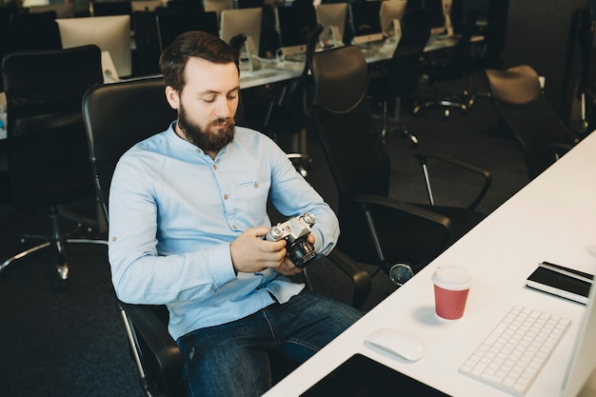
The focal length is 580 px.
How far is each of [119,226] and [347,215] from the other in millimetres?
950

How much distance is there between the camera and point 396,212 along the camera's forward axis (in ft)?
7.69

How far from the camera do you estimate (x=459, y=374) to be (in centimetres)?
102

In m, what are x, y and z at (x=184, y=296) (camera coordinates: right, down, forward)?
(-0.27, 0.23, 1.36)

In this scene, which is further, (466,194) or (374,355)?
(466,194)

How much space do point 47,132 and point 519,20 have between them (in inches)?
156

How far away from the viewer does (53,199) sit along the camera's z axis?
263cm

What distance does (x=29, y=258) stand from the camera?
3096mm

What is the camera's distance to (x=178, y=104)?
5.09 ft

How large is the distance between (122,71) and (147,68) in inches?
29.7

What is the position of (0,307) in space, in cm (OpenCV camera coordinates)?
(-136, 50, 264)

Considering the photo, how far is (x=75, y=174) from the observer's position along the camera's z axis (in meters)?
2.72

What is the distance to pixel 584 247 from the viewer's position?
1498mm

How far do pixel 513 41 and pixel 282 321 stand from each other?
427 cm

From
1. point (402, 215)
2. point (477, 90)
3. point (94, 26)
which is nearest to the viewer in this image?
point (402, 215)

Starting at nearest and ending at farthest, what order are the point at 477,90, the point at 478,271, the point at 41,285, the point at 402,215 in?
the point at 478,271, the point at 402,215, the point at 41,285, the point at 477,90

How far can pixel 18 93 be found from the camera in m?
2.43

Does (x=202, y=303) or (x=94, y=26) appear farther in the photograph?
(x=94, y=26)

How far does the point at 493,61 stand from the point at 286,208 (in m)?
5.40

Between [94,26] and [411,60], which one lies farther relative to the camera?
[411,60]

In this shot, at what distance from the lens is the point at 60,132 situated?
8.51 feet

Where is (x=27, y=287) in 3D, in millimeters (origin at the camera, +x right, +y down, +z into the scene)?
(-1319, 436, 2807)

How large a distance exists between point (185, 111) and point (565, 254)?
105 centimetres
